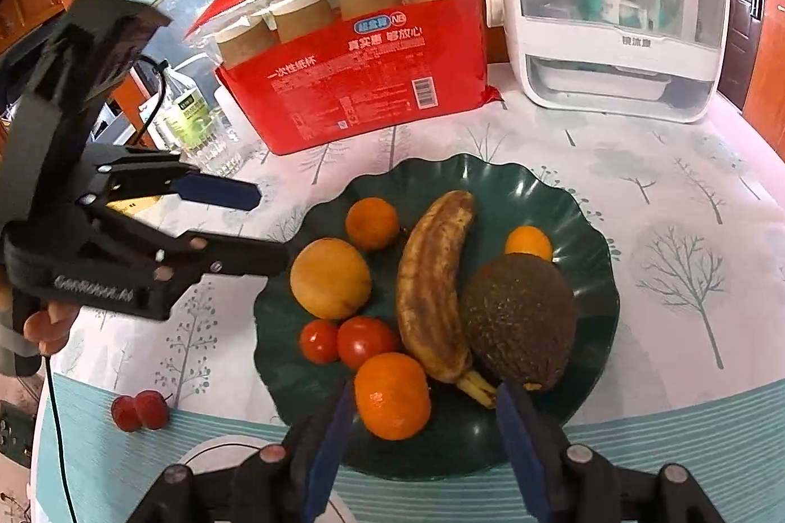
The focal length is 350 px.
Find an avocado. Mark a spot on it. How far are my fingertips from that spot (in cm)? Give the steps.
Where the fingertips would meet: at (427, 391), depth ≈ 12.9 cm
Avocado: at (520, 321), depth ≈ 15.5 cm
Forward = object depth − fingertip depth = 15.5 − 12.9 = 2.6 cm
Right of the fingertips ≈ 4.3 cm
Down from the fingertips ≈ -2.5 cm
Total distance = √(forward² + right² + down²) = √(2.6² + 4.3² + (-2.5)²) = 5.6 cm
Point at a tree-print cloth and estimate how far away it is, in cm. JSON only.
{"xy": [678, 276], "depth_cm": 20.2}
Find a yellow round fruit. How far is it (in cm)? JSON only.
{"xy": [330, 278], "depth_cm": 20.3}
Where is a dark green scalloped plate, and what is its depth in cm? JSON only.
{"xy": [588, 285], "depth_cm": 19.3}
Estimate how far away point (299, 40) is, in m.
0.249
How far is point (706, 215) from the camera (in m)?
0.222
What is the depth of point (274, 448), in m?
0.076
